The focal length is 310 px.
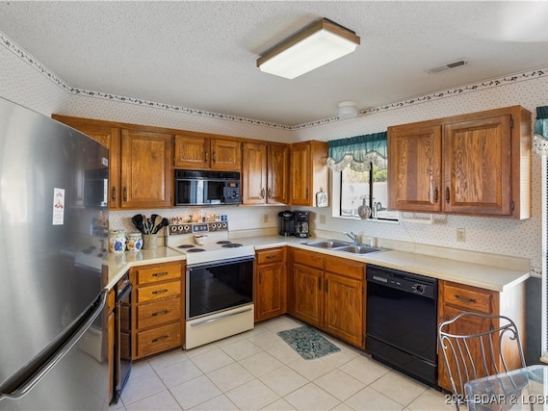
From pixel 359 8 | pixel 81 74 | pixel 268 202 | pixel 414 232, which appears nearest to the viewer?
pixel 359 8

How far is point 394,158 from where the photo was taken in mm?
2895

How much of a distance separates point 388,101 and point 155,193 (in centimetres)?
256

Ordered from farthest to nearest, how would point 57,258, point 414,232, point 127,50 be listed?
point 414,232
point 127,50
point 57,258

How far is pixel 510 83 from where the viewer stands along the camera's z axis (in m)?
2.48

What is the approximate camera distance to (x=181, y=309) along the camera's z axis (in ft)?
9.74

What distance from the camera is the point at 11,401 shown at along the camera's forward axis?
2.85ft

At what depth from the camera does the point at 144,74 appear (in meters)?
2.57

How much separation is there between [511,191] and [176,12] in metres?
2.47

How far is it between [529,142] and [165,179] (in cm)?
313

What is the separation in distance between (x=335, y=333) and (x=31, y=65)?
3444mm

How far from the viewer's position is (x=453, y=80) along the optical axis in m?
2.63

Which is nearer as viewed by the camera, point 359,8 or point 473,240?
point 359,8

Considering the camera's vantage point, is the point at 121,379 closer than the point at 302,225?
Yes

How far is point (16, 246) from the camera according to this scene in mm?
883

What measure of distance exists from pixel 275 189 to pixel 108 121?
6.58ft

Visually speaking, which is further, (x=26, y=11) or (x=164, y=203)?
(x=164, y=203)

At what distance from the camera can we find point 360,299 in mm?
2914

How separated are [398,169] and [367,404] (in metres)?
1.92

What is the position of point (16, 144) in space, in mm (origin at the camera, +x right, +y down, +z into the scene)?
(-733, -173, 892)

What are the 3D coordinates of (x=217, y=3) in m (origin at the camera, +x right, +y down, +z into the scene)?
(-0.29, -1.04, 1.60)

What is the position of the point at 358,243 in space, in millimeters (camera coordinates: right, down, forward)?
(975, 433, 3590)

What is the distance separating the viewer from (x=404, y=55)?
7.15 feet
